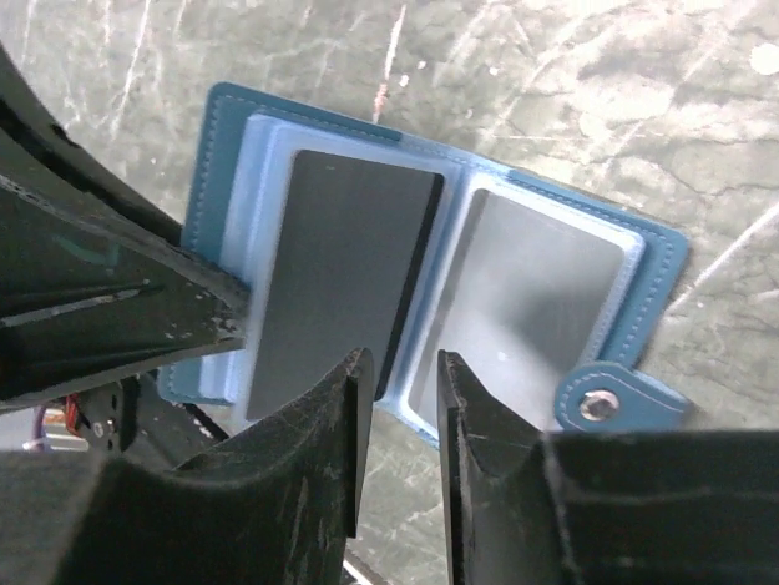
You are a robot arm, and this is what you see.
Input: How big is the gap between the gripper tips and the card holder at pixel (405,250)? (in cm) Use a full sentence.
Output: The distance separating the card holder at pixel (405,250) from the fingertips is 4.8 centimeters.
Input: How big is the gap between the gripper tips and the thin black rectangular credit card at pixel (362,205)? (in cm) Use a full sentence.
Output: The distance separating the thin black rectangular credit card at pixel (362,205) from the fingertips is 5.2 centimeters.
